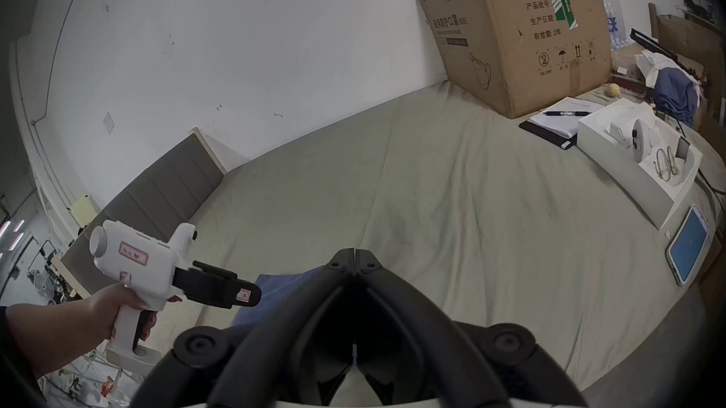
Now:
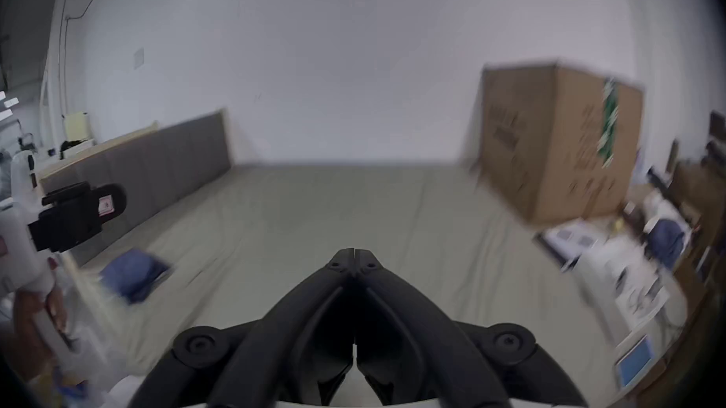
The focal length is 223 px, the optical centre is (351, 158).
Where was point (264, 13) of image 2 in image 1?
[193, 29]
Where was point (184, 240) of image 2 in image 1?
[192, 255]
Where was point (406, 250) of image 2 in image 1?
[379, 185]
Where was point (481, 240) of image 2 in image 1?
[459, 148]
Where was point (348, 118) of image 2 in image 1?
[304, 87]
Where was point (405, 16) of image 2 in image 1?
out of view
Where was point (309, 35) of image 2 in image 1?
[239, 29]
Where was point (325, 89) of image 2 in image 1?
[272, 70]
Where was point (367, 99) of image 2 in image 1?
[314, 62]
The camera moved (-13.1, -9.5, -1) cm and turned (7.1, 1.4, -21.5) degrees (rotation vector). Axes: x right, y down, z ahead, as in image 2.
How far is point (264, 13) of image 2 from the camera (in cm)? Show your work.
Same point in image 1: (193, 29)
Lens distortion: too large to triangulate
Depth by eye ≈ 105.4 cm
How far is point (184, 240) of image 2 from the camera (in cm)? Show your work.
Same point in image 1: (192, 255)
Lens distortion: too large to triangulate
Depth by eye ≈ 59.3 cm
